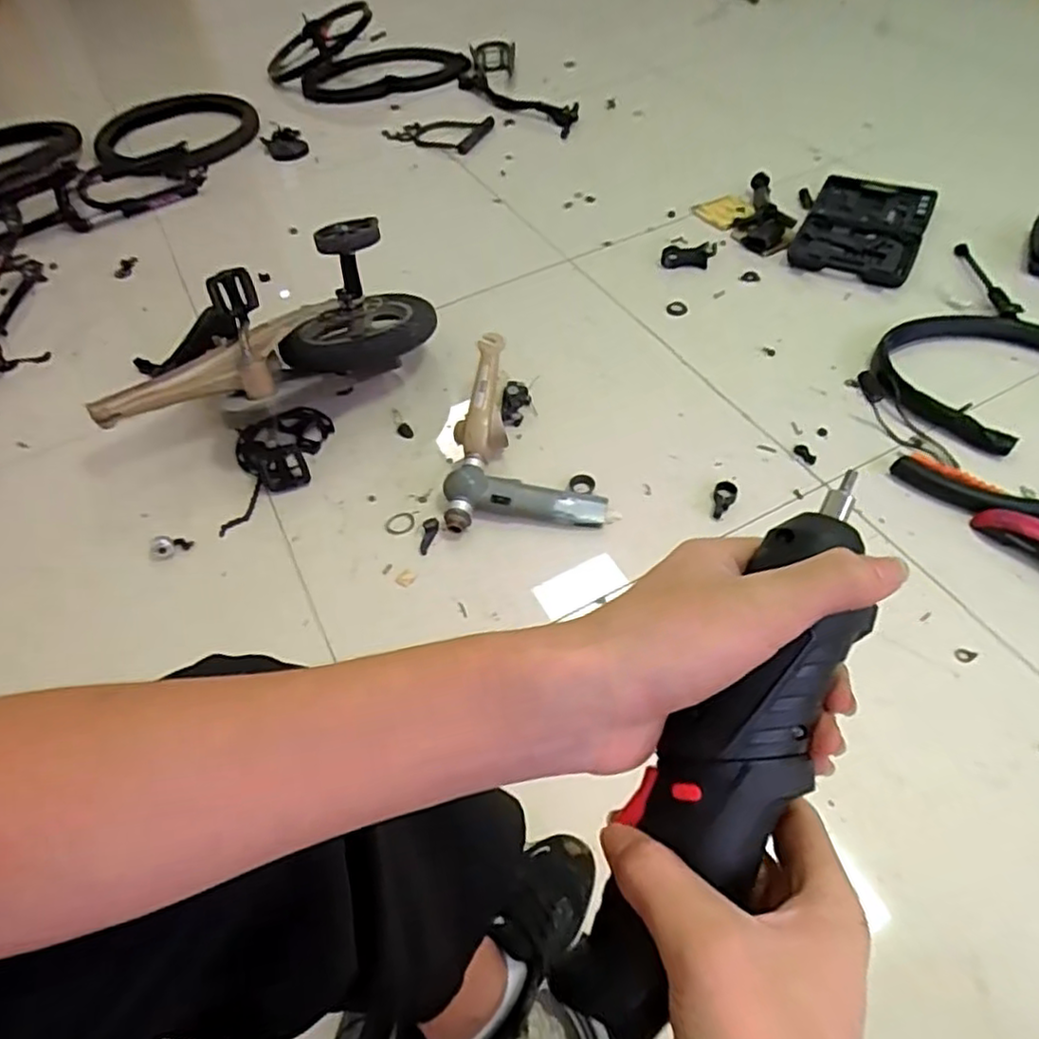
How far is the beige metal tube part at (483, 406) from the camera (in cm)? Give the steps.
Edge pixels: (482, 336), (487, 463)
Actual span ≈ 21.6 cm
Span in pixels = √((487 - 482)² + (463 - 336)²) = 127 px
Focal length ≈ 680 px
Distance = focal length × actual span / span in pixels = 680 × 21.6 / 127 = 115.7 cm
